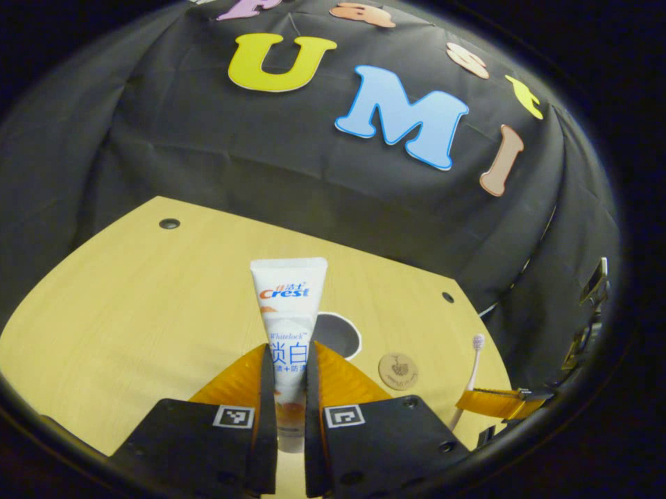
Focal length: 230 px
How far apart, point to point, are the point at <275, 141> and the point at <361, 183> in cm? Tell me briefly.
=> Close to 30.0 cm.
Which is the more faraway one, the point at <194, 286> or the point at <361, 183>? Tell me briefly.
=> The point at <361, 183>, by depth.
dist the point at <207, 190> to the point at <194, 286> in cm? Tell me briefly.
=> Roughly 43.5 cm in a straight line.
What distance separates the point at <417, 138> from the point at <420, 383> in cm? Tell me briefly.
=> Roughly 74.3 cm in a straight line.
